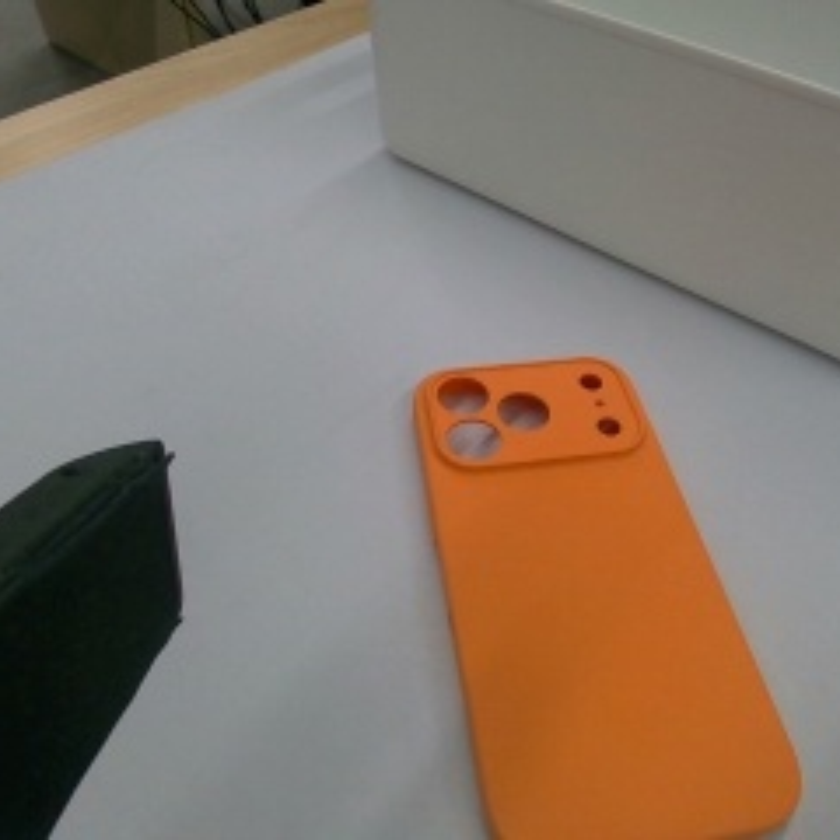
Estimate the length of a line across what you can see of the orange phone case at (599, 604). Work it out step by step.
Physical span ≈ 7.3 cm
Opposite edges: (453, 632), (718, 583)
Apparent span = √((718 - 453)² + (632 - 583)²) = 269 px
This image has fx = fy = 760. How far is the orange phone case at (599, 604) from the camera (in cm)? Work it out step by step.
Depth = focal length · physical span / apparent span = 760 · 7.3 / 269 = 20.6 cm
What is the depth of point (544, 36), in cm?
26.6
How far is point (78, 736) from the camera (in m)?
0.067
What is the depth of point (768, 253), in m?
0.266
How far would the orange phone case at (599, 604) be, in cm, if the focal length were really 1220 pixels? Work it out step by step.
Depth = focal length · physical span / apparent span = 1220 · 7.3 / 269 = 33.1 cm
